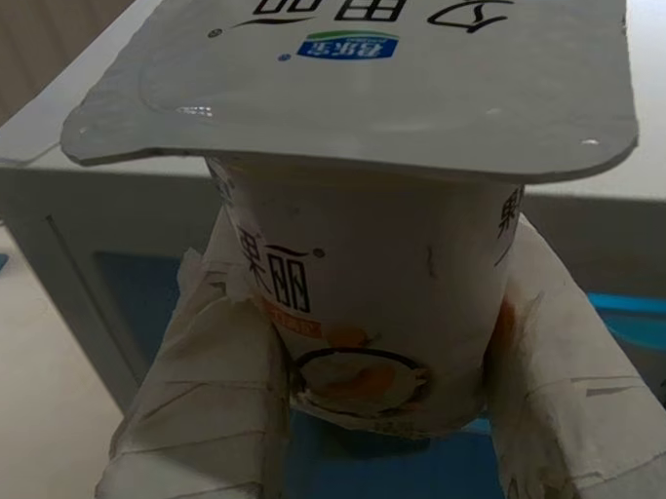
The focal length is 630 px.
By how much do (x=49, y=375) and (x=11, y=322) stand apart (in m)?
0.12

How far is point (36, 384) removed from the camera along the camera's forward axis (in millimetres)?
720

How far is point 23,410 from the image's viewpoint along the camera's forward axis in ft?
2.28

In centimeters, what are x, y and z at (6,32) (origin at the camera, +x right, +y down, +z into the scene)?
(-45.4, -30.1, 86.8)

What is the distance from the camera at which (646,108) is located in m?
0.19

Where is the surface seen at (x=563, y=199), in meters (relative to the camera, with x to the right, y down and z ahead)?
(0.061, -0.013, 0.169)

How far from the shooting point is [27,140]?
0.709ft

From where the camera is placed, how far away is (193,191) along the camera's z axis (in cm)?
19.7

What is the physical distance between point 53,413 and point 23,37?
0.52 metres

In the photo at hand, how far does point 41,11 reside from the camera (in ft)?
2.73

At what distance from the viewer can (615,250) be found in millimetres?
177

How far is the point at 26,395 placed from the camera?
2.329 ft

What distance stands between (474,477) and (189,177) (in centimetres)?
43.1

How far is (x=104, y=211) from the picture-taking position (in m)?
0.21

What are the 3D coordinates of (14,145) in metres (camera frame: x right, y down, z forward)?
(-0.110, -0.036, 0.216)
